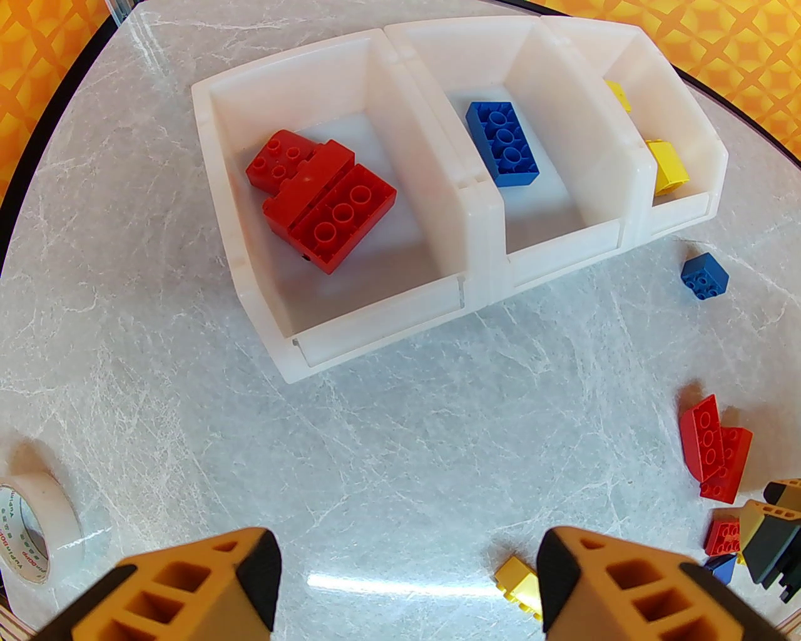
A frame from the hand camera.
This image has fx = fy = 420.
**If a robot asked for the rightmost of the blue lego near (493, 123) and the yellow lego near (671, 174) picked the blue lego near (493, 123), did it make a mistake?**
Yes

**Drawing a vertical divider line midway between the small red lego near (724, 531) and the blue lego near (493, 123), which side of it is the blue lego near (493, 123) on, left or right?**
Left

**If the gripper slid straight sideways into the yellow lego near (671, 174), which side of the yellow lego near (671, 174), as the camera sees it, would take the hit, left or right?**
Left

